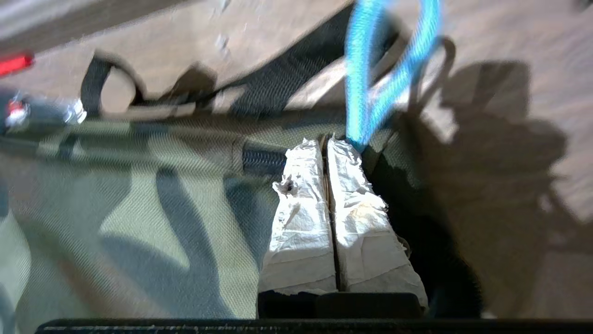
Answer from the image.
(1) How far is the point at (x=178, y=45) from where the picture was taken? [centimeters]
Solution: 32.2
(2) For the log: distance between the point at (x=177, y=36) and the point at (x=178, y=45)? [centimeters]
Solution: 0.9
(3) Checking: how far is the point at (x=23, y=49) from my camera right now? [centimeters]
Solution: 40.5
